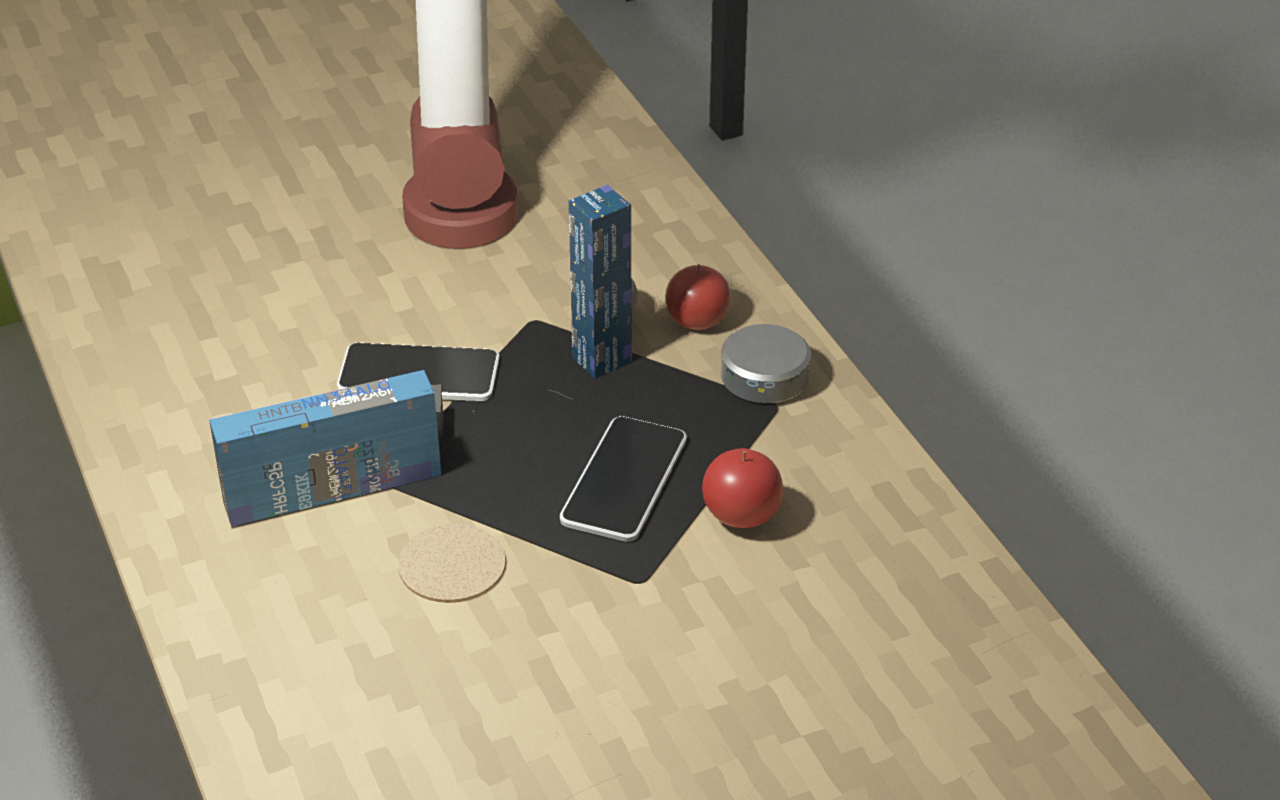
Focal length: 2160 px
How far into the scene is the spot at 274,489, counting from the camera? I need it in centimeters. 190
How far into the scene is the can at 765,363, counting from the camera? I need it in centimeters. 203
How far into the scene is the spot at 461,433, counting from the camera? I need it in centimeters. 200
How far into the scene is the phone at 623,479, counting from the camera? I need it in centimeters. 194
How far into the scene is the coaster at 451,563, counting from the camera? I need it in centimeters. 187
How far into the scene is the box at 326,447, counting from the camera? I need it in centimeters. 189
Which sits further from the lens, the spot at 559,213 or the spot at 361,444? spot at 559,213
